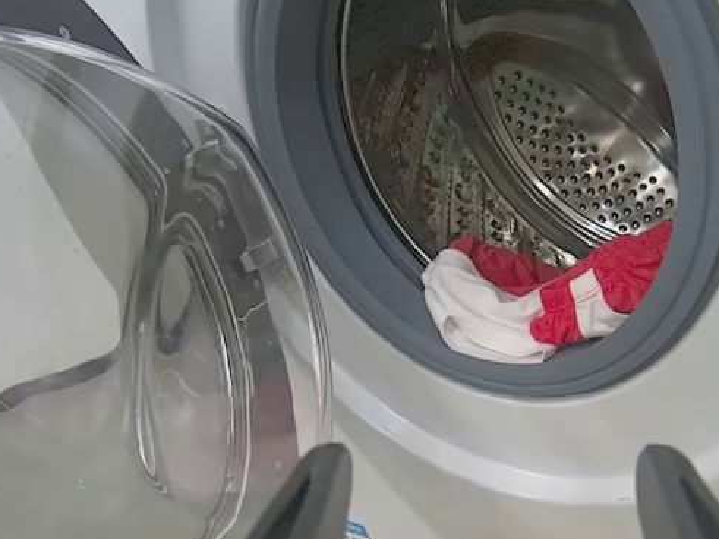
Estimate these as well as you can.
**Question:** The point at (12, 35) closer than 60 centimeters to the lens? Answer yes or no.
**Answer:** Yes

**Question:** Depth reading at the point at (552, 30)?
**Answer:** Around 66.1 centimeters

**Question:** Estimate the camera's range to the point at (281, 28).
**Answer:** Around 46.5 centimeters

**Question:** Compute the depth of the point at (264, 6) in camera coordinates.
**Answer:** Around 45.7 centimeters

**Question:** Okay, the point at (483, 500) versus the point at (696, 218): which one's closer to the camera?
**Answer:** The point at (696, 218)

